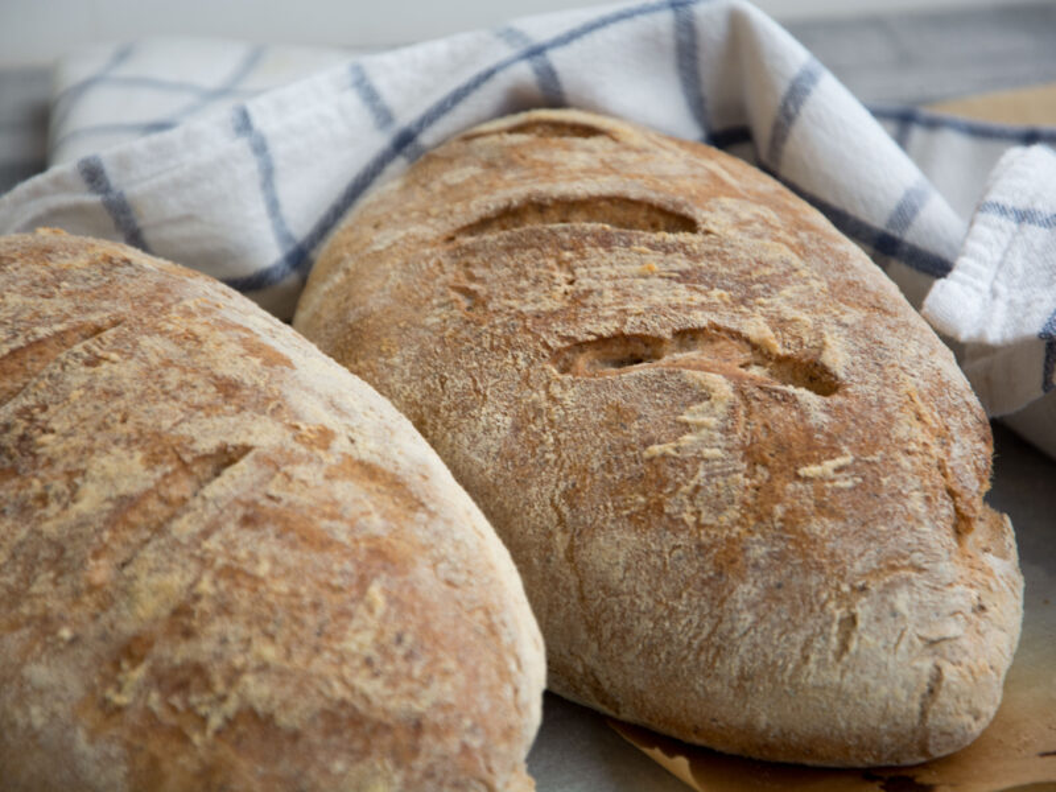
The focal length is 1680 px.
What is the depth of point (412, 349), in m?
0.520
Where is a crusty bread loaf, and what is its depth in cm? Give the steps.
Position in the image: (691, 438)
Edges: (411, 169), (981, 724)
Span in the image = √((981 - 411)² + (724 - 169)²) = 796 px
Real span ≈ 23.0 cm
Distance from the camera = focal length · real span / span in the image = 1680 · 23.0 / 796 = 48.5 cm
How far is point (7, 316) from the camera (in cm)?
46.9
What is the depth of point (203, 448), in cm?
43.7
